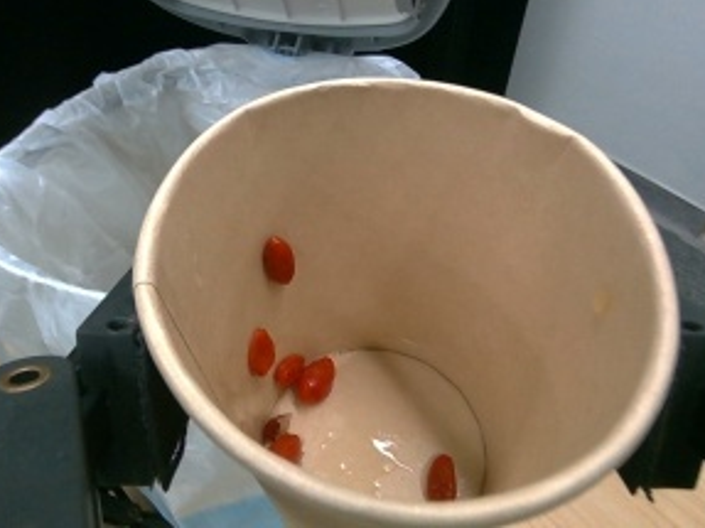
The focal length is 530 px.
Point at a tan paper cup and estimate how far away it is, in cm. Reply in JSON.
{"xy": [460, 219], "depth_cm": 12.2}
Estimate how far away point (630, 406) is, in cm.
6.3
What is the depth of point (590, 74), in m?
1.536
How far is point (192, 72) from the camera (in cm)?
32.7
